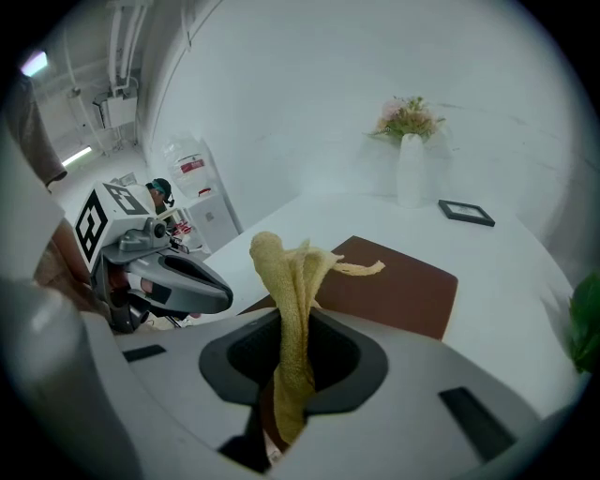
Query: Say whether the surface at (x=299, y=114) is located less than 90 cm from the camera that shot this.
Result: yes
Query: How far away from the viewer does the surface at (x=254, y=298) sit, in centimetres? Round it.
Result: about 22 cm
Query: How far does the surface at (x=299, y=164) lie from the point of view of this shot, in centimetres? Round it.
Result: about 58 cm
